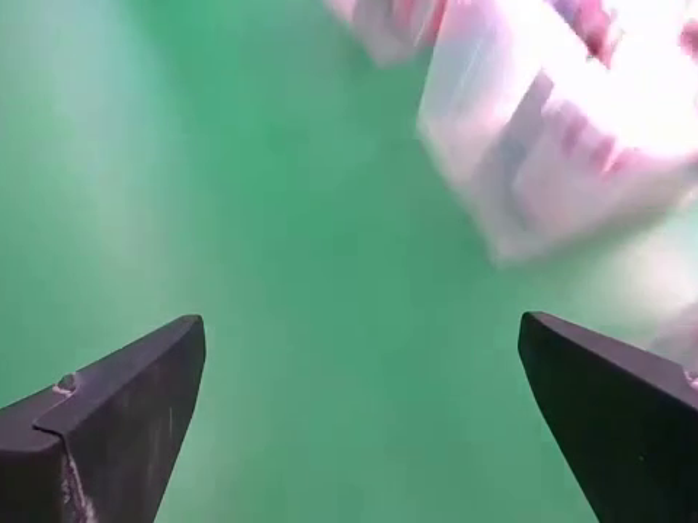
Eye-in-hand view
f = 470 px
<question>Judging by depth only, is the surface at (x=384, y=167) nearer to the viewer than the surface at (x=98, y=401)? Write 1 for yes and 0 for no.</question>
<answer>0</answer>
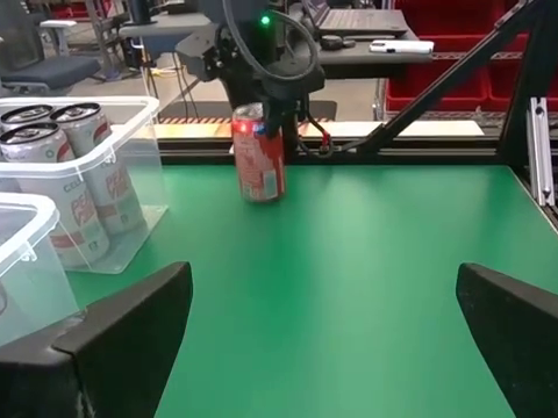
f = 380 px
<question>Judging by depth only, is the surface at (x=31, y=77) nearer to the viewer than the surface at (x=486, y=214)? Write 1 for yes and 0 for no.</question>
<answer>0</answer>
